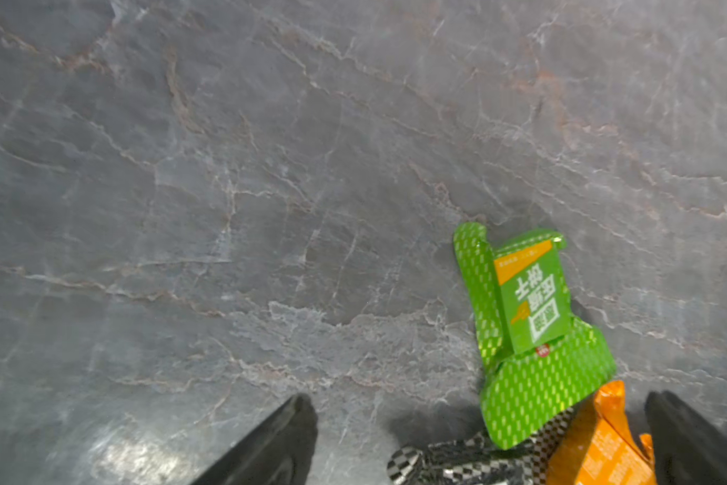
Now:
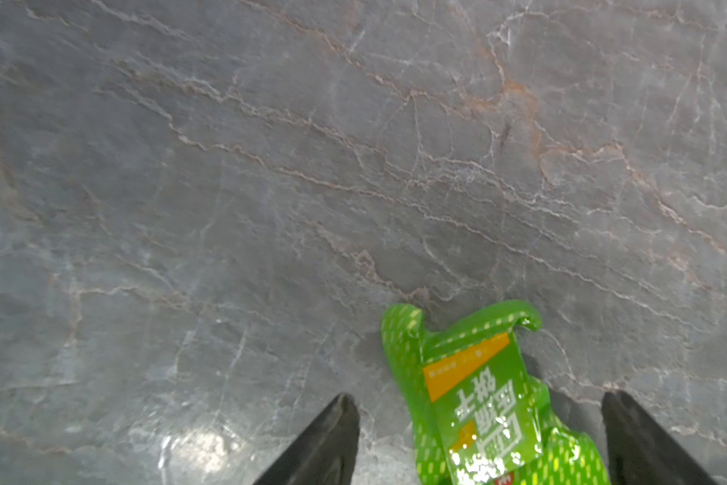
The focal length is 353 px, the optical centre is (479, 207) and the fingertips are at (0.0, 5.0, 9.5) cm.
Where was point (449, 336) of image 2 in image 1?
[505, 246]
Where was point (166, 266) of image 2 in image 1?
[299, 178]
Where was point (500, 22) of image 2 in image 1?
[536, 27]
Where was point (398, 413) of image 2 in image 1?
[464, 305]
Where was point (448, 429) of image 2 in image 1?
[510, 305]
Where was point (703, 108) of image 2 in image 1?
[670, 106]
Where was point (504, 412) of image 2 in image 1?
[547, 296]
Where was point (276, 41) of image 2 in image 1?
[381, 20]
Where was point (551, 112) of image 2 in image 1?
[569, 96]
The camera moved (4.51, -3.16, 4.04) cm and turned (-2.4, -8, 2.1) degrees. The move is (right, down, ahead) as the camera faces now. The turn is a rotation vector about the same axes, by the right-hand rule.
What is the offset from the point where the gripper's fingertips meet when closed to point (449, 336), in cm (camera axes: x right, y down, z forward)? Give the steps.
Same point in image 1: (505, 246)
Lens distortion: small
With the camera's turn undone = (505, 246) rotated by (2.4, 8, -2.1) degrees = (556, 230)
Disparity in x = 556 - 449 = 107 px
Pixels from centre = 556 - 479 = 77 px
Depth = (focal length * move right - pixels from centre * move ahead) / disparity = (353 * 4.51 - 77 * 4.04) / 107 = (1592.03 - 311.08) / 107 = 1280.95 / 107 = 12.0 cm
Right of the camera ≈ -1.0 cm
Down from the camera ≈ 4.1 cm
Offset = (right, down, depth) - fingertips = (-1.0, 4.1, 12.0) - (0.0, 5.0, 9.5) = (-1.0, -0.9, 2.5) cm
Between the fingers? no
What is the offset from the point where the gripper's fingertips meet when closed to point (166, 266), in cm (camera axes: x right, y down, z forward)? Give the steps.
Same point in image 1: (299, 178)
Lens distortion: small
With the camera's turn undone = (299, 178) rotated by (2.4, 8, -2.1) degrees = (356, 171)
Disparity in x = 356 - 166 = 190 px
Pixels from centre = 356 - 479 = -123 px
Depth = (focal length * move right - pixels from centre * move ahead) / disparity = (353 * 4.51 - (-123) * 4.04) / 190 = (1592.03 - (-496.92)) / 190 = 2088.95 / 190 = 11.0 cm
Right of the camera = (x - centre x) * depth / focal length = (166 - 479) * 11.0 / 353 = -9.8 cm
Down from the camera = (y - centre y) * depth / focal length = (266 - 207) * 11.0 / 353 = 1.8 cm
Offset = (right, down, depth) - fingertips = (-9.8, 1.8, 11.0) - (0.0, 5.0, 9.5) = (-9.8, -3.2, 1.5) cm
Between the fingers? no
